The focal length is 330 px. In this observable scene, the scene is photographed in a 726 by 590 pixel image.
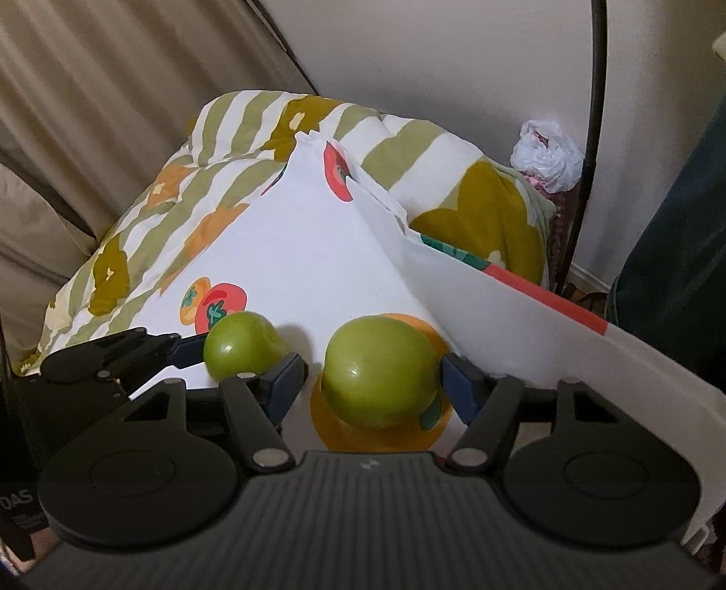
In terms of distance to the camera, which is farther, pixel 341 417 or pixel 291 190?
pixel 291 190

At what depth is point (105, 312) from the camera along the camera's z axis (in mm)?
736

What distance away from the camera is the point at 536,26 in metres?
0.38

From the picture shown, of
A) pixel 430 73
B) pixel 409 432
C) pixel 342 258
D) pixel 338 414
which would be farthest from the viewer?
pixel 430 73

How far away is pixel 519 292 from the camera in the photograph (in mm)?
115

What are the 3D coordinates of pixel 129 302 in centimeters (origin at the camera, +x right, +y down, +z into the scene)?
(-58.7, 5.9, 68.4)

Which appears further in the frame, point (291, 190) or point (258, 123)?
point (258, 123)

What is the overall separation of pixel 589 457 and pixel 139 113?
1386mm

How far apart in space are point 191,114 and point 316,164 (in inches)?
44.06

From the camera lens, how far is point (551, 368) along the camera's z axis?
107 mm

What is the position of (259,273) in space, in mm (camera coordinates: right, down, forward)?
(-88, -4, 266)

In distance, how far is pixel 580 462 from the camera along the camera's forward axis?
0.155 feet

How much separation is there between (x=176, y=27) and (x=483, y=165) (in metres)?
1.18

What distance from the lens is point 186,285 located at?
0.996ft

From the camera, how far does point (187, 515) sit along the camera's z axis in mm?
36

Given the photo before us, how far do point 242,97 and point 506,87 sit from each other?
71.8 cm

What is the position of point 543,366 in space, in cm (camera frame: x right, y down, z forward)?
(6.4, 3.2, 10.9)

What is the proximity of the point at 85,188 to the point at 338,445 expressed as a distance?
52.42 inches

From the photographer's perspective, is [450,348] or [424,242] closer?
[424,242]

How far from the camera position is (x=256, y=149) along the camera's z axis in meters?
0.79

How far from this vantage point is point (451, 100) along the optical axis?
2.364 ft

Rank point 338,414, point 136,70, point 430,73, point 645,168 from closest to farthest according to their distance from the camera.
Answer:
point 338,414
point 645,168
point 430,73
point 136,70

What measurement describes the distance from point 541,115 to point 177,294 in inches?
26.30
